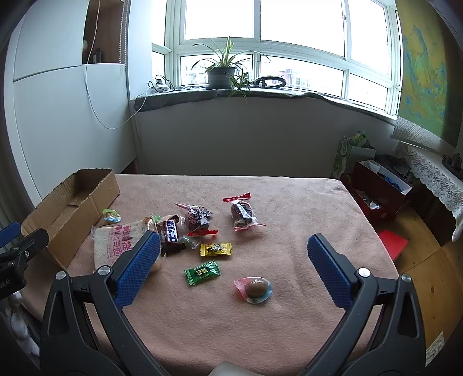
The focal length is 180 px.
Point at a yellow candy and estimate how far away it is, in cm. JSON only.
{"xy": [215, 249], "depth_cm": 25.0}
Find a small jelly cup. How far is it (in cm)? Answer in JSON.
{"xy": [111, 215], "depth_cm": 28.5}
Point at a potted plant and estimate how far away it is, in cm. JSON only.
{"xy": [221, 73], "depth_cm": 71.0}
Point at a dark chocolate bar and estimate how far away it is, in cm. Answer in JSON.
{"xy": [171, 234], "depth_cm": 26.0}
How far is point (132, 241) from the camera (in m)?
0.202
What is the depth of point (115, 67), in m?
0.539
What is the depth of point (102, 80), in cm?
48.4
